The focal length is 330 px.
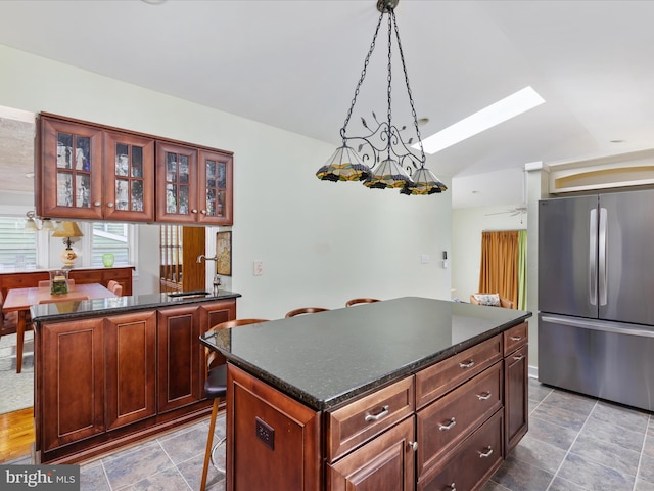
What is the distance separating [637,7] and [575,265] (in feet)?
7.05

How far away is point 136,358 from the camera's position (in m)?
2.24

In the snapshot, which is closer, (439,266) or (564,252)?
(564,252)

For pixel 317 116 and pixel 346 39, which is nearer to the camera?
pixel 346 39

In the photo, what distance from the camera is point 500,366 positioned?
190 centimetres

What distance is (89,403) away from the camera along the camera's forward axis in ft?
6.77

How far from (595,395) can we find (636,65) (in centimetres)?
279

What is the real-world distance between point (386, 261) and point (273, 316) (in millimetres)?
1772

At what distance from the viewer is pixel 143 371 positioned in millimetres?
2271

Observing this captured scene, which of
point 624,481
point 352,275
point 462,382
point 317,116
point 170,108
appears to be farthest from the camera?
point 352,275

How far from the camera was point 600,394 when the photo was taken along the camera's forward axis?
9.98 ft

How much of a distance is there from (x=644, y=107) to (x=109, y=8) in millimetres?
3981

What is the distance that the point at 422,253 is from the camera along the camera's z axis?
479 cm

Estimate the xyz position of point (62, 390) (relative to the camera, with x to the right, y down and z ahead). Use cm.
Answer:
(-159, 87, 197)

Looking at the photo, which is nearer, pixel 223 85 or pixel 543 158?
pixel 223 85

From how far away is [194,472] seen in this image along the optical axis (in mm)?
1980

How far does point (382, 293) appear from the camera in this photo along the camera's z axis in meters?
4.22

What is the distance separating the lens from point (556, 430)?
100 inches

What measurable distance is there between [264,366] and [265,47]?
2003 mm

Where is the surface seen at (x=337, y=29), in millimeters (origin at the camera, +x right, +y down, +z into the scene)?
(68, -1372, 2082)

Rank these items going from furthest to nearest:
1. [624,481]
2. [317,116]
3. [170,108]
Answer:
1. [317,116]
2. [170,108]
3. [624,481]

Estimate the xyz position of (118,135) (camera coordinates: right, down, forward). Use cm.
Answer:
(-147, -77, 230)

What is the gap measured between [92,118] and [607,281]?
4.39m
